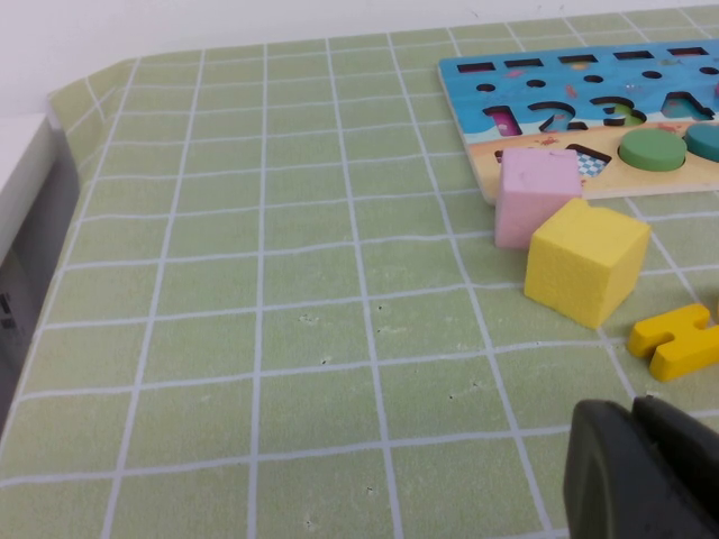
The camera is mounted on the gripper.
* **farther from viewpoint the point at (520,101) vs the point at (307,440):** The point at (520,101).
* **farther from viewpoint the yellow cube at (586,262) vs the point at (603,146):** The point at (603,146).
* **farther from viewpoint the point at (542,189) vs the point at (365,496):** The point at (542,189).
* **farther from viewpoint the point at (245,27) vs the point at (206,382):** The point at (245,27).
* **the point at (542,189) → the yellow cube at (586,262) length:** 2.0 inches.
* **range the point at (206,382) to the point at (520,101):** 11.7 inches.
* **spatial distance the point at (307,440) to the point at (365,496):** 1.3 inches.
